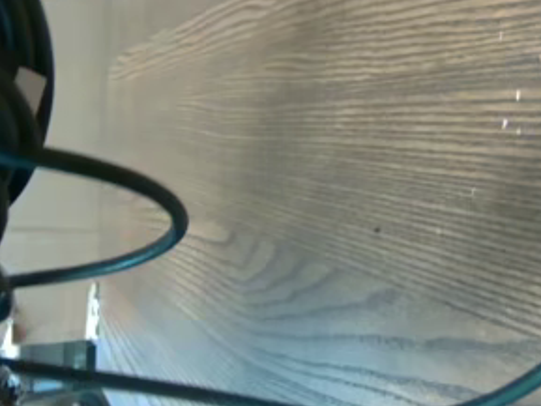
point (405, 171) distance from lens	250 mm.
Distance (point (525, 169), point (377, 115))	88 mm.
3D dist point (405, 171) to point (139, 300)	457 mm.
